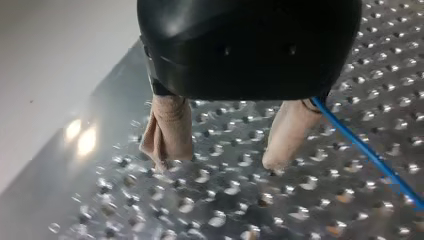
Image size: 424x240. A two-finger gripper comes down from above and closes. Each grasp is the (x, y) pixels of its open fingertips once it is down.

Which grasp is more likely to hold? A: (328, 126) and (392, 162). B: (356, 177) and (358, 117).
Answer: A

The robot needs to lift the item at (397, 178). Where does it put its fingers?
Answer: [[325, 125], [393, 166]]

